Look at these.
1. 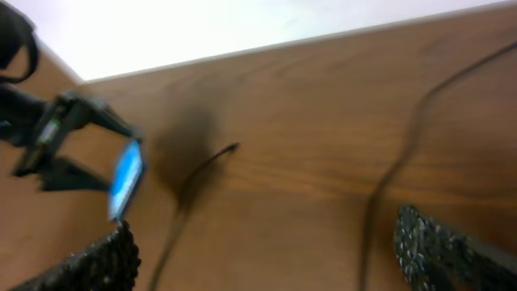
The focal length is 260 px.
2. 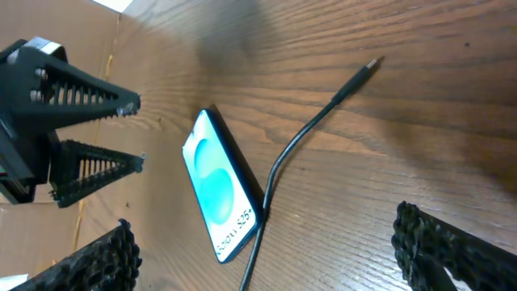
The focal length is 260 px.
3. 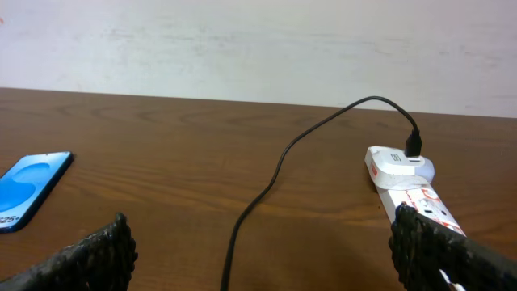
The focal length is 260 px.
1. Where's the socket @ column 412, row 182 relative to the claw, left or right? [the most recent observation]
Right
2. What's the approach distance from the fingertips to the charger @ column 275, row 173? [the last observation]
266 millimetres
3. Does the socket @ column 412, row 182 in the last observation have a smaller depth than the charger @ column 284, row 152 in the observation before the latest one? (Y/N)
N
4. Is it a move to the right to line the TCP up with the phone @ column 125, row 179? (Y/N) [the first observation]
N
